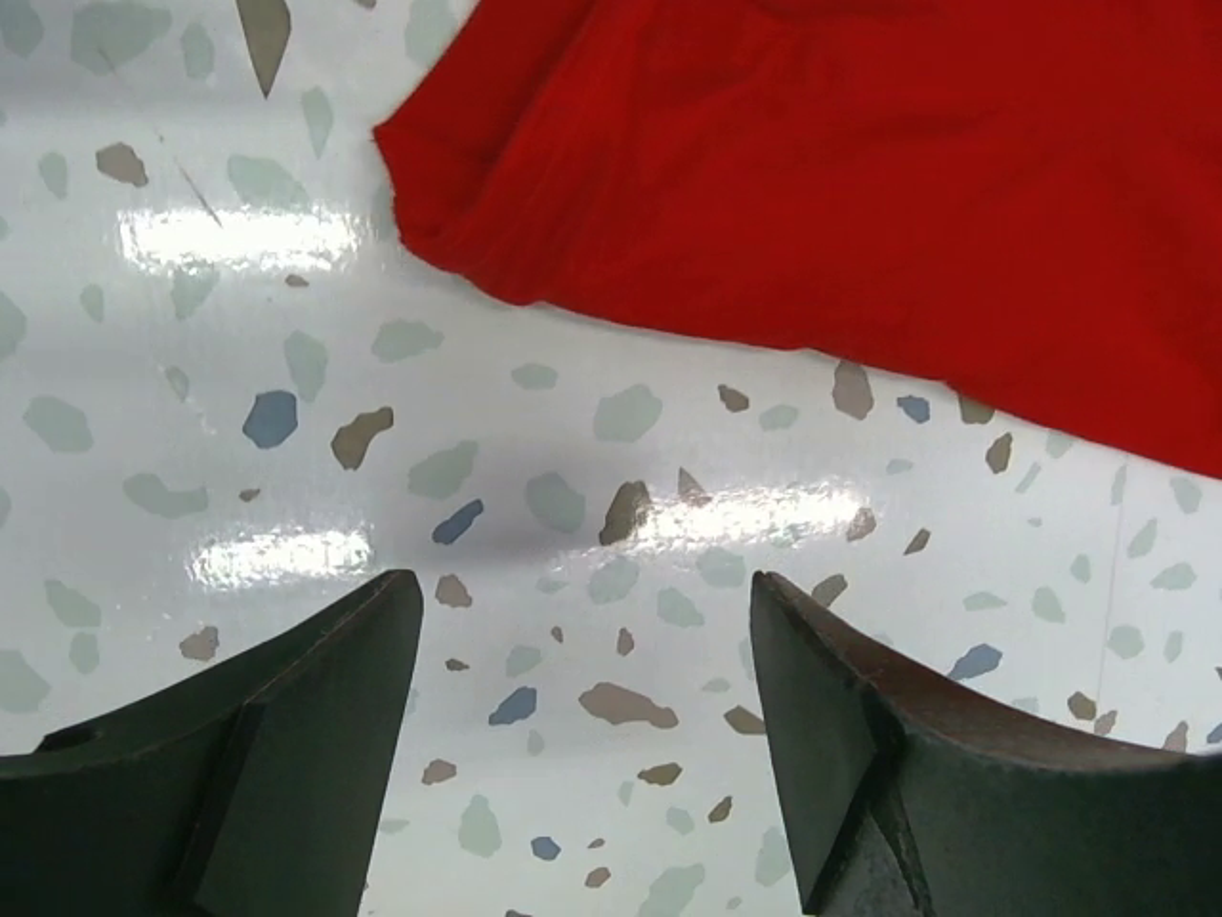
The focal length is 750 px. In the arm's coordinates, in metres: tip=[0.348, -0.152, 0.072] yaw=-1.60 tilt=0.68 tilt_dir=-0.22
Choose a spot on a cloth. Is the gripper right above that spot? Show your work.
Cloth: at (961, 191)
Going straight down, the gripper lands at: (557, 515)
Offset right in the picture: about 0.111 m
Offset up in the picture: about 0.089 m
Picture right, in the arm's axes = (cos(yaw), sin(yaw)) = (cos(-1.60), sin(-1.60)) = (-0.029, -1.000)
Picture up, in the arm's axes = (-sin(yaw), cos(yaw)) = (1.000, -0.029)
Move = offset right * picture right + offset up * picture up = 0.111 * (-0.029, -1.000) + 0.089 * (1.000, -0.029) = (0.086, -0.114) m
Goal = tip + move = (0.348, -0.152) + (0.086, -0.114) = (0.434, -0.266) m
Distance to move = sqrt(0.086^2 + (-0.114)^2) = 0.143 m
Lined up (within 0.02 m)? 0.143 >= 0.02, so no
